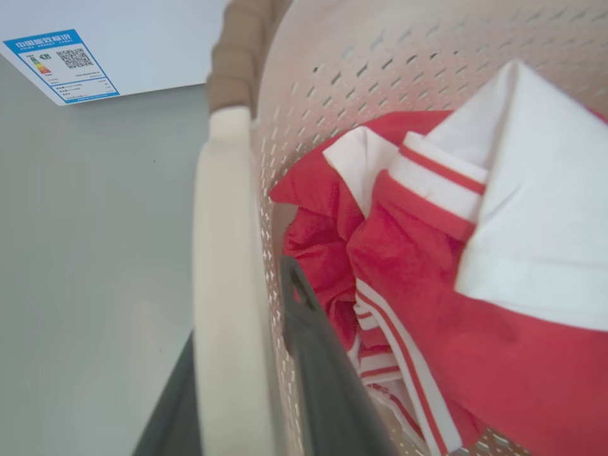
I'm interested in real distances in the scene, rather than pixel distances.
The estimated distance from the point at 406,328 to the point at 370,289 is 25 millimetres.
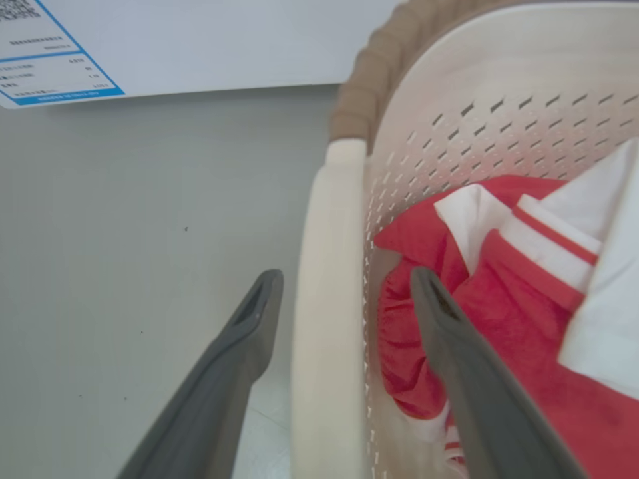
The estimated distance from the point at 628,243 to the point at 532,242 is 33 millimetres.
